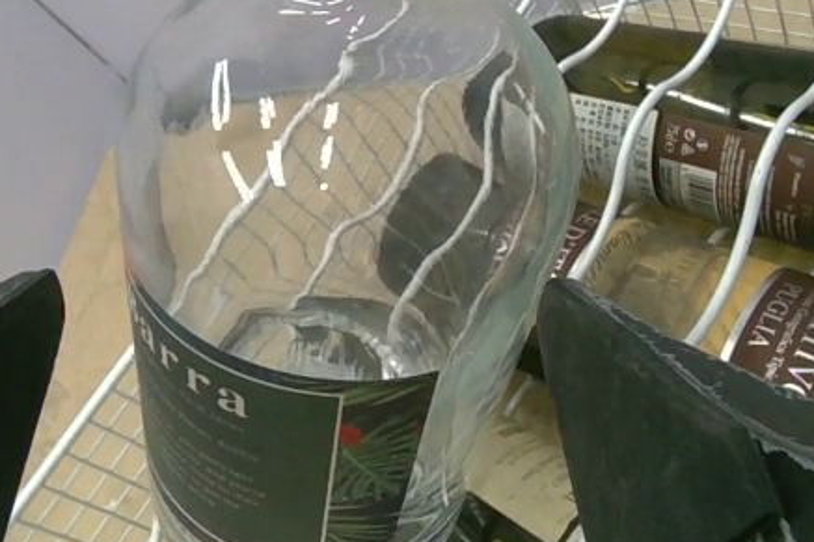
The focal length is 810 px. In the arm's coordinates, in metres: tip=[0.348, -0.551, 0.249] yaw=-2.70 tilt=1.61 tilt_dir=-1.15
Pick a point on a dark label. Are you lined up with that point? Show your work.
Dark label: pixel (280, 449)
Where the gripper would land if lowered straight down: (298, 296)
Offset right in the picture ≈ -0.012 m
Offset up in the picture ≈ -0.022 m
Picture right, in the arm's axes = (cos(yaw), sin(yaw)) = (cos(-2.70), sin(-2.70)) = (-0.904, -0.427)
Picture up, in the arm's axes = (-sin(yaw), cos(yaw)) = (0.427, -0.904)
Move = offset right · picture right + offset up · picture up = -0.012 · (-0.904, -0.427) + (-0.022) · (0.427, -0.904) = (0.001, 0.025) m
Target = tip + move = (0.348, -0.551) + (0.001, 0.025) = (0.349, -0.526) m
Length of the move = √(0.001² + 0.025²) = 0.025 m
Lined up (within 0.02 m)? 0.025 ≥ 0.02, so no
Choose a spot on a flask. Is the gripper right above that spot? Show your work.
Flask: pixel (319, 373)
Where the gripper would land if lowered straight down: (298, 296)
Offset right in the picture ≈ 0.004 m
Offset up in the picture ≈ -0.016 m
Picture right, in the arm's axes = (cos(yaw), sin(yaw)) = (cos(-2.70), sin(-2.70)) = (-0.904, -0.427)
Picture up, in the arm's axes = (-sin(yaw), cos(yaw)) = (0.427, -0.904)
Move = offset right · picture right + offset up · picture up = 0.004 · (-0.904, -0.427) + (-0.016) · (0.427, -0.904) = (-0.010, 0.013) m
Target = tip + move = (0.348, -0.551) + (-0.010, 0.013) = (0.338, -0.538) m
Length of the move = √((-0.010)² + 0.013²) = 0.016 m
Lined up (within 0.02 m)? 0.016 < 0.02, so yes
